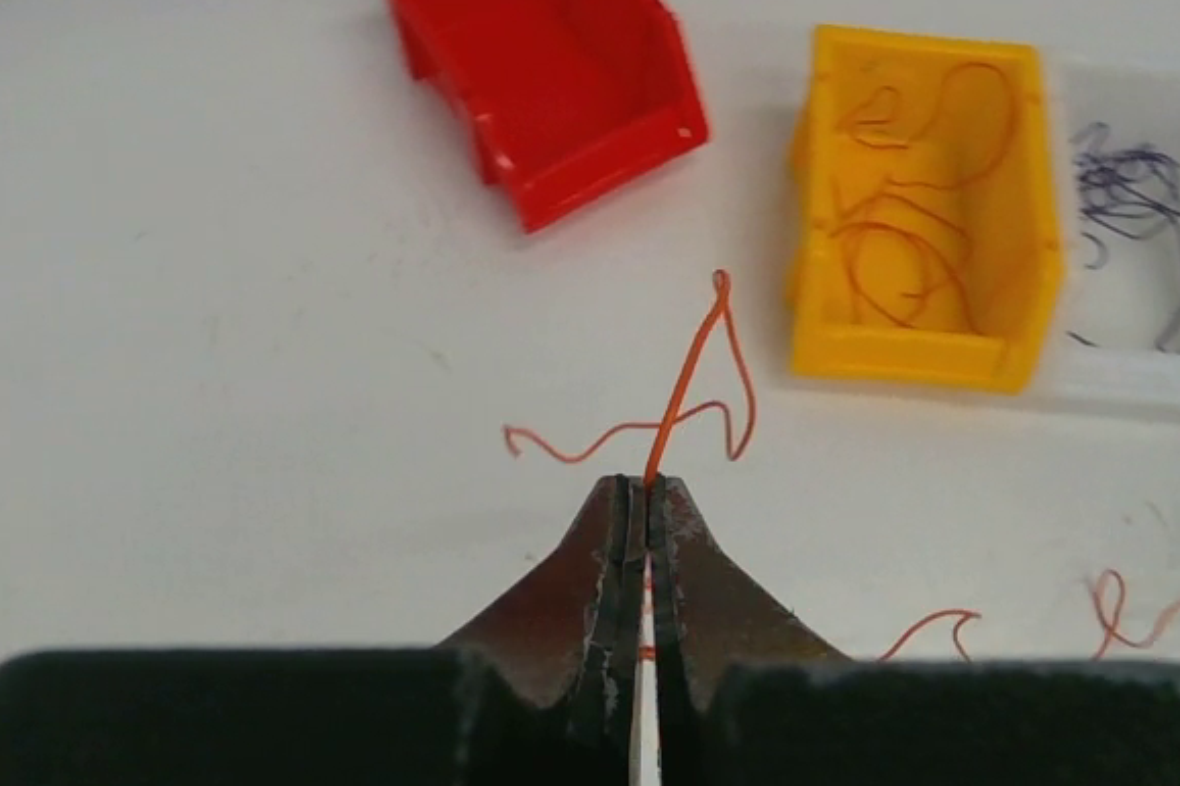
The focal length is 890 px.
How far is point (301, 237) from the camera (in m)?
0.498
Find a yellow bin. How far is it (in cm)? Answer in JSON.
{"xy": [925, 272], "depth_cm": 49.8}
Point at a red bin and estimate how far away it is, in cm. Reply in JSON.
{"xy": [542, 37], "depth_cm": 55.3}
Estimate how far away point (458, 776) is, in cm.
3.3
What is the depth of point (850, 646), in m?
0.422
